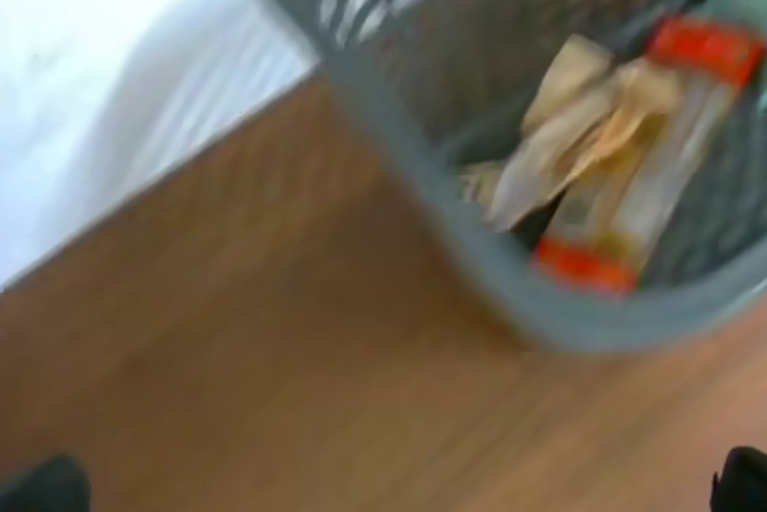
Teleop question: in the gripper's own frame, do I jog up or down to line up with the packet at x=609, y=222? Down.
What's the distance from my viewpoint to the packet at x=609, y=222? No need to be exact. Approximately 45 centimeters.
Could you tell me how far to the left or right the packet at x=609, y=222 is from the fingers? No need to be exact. 14 centimeters to the right.
